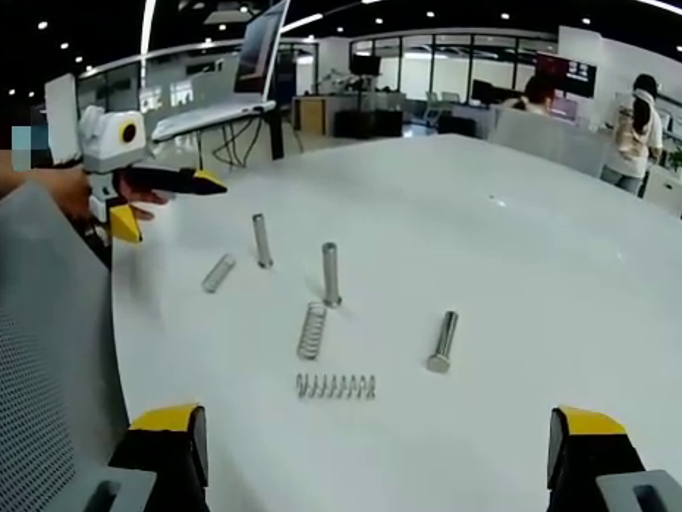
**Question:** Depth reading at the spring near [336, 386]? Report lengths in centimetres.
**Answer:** Approx. 20.0cm

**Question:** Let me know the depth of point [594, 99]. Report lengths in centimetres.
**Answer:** Approx. 216.7cm

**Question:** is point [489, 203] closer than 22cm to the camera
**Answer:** No

